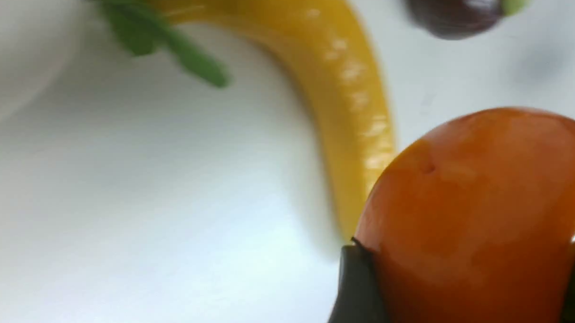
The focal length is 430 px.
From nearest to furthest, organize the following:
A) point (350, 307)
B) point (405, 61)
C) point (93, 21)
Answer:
1. point (350, 307)
2. point (93, 21)
3. point (405, 61)

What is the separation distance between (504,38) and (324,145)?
244 mm

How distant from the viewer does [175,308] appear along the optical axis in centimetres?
19.1

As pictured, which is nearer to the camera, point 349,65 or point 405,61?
point 349,65

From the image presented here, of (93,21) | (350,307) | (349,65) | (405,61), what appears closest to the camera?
(350,307)

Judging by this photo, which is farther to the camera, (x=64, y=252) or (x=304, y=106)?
(x=304, y=106)

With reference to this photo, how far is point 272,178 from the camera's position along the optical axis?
22.1 cm

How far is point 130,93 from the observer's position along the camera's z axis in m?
0.168

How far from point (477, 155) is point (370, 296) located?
0.038 meters

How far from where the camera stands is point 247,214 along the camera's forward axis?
0.213 metres

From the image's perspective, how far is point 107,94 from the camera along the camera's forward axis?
16.3 cm

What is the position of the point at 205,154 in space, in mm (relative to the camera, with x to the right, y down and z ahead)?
(-37, -3, 193)

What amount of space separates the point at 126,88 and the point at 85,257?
6.6cm

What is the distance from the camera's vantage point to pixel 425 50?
301 mm

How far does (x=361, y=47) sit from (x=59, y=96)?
0.130 metres

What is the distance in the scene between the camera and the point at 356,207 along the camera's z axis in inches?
9.70

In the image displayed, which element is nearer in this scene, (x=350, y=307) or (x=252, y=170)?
(x=350, y=307)

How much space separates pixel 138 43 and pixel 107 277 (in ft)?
0.299

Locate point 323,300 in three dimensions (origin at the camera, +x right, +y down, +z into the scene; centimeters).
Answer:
(2.2, 8.4, 25.6)

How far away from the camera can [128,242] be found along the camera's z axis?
0.174 m

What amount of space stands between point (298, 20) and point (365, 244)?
11.2cm

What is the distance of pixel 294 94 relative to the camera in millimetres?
226

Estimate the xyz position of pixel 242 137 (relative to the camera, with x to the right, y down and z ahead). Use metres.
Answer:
(-0.021, -0.011, 0.206)
